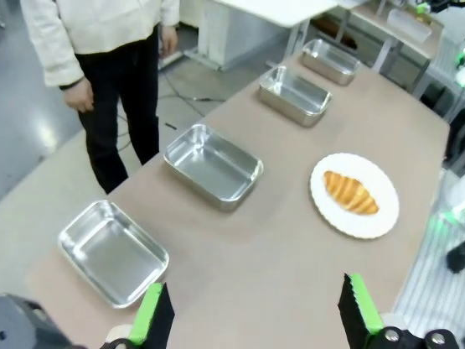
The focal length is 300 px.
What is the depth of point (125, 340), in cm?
9.5
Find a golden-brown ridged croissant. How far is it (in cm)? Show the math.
Location: (347, 190)
Edge pixels: (328, 171), (371, 214)
Apparent size = √((371 − 328)² + (214 − 171)²) = 61 px
True size ≈ 13.4 cm
Depth = focal length × true size / apparent size = 300 × 13.4 / 61 = 65.9 cm
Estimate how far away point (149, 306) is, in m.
0.119
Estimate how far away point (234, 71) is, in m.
2.263
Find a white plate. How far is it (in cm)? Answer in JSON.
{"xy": [365, 226], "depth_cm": 61.1}
